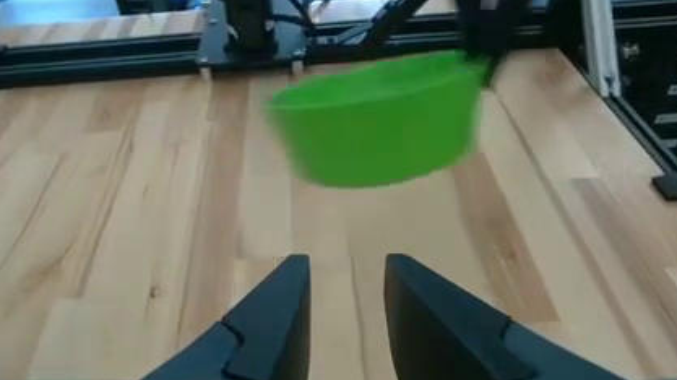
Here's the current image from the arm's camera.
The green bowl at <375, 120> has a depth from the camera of 9 in.
